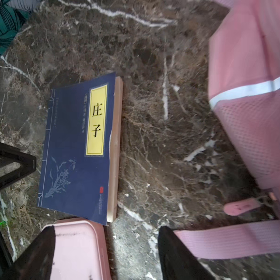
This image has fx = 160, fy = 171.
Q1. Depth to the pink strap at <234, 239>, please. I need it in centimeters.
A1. Approx. 17.6 cm.

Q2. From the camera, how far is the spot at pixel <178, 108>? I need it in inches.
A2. Approx. 8.8 in.

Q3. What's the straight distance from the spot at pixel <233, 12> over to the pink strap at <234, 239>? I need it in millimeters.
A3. Approx. 218 mm.

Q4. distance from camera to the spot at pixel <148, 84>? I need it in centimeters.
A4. Approx. 23.6 cm.

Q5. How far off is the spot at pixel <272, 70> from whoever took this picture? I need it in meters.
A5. Approx. 0.182 m.

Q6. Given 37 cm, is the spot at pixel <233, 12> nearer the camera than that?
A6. Yes.

